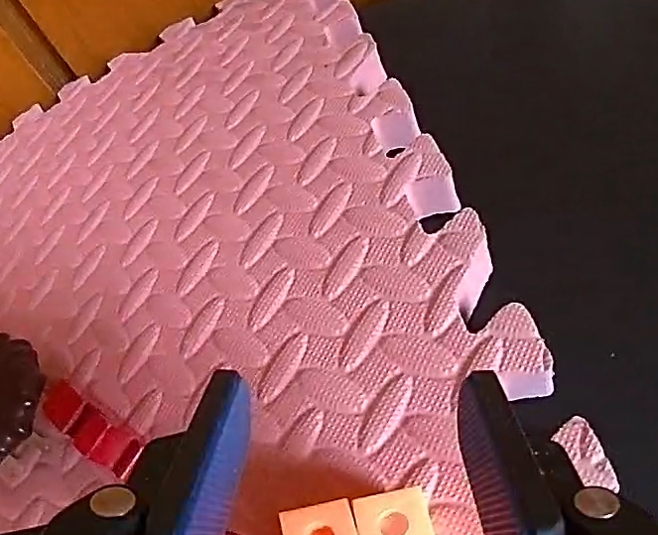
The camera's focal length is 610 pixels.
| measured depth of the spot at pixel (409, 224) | 23.9cm |
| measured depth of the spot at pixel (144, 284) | 27.5cm |
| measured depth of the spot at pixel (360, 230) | 24.6cm |
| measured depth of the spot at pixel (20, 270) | 31.9cm |
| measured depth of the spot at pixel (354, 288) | 23.2cm |
